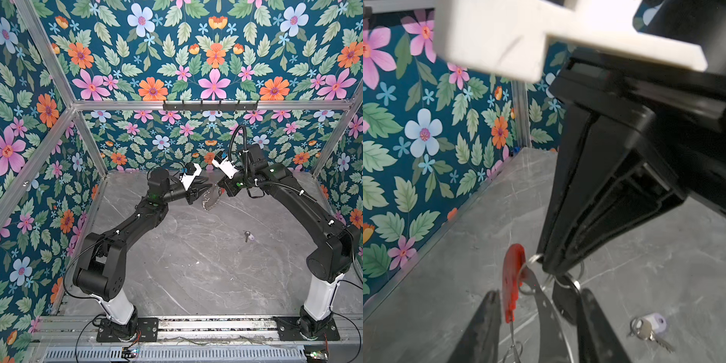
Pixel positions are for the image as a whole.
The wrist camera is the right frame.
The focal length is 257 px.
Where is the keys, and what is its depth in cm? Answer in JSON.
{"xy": [649, 327], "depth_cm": 35.1}
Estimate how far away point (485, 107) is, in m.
0.663
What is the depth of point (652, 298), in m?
0.386
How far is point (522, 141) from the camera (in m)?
0.841
